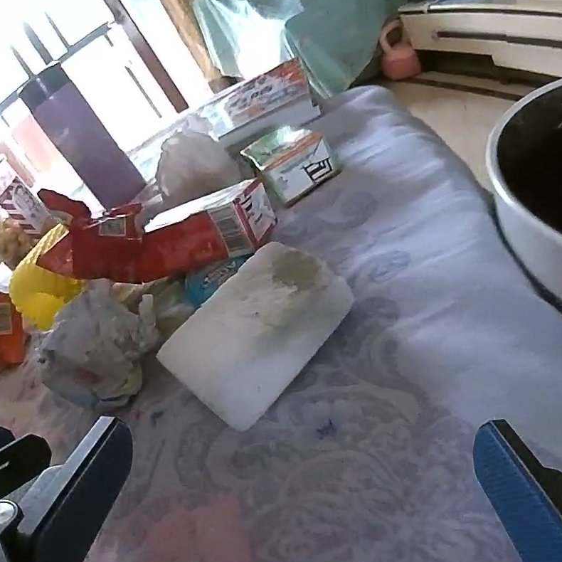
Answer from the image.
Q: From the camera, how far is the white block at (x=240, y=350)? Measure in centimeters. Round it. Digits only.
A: 16
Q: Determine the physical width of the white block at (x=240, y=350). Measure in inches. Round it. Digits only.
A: 2
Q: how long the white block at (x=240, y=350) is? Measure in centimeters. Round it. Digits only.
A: 7
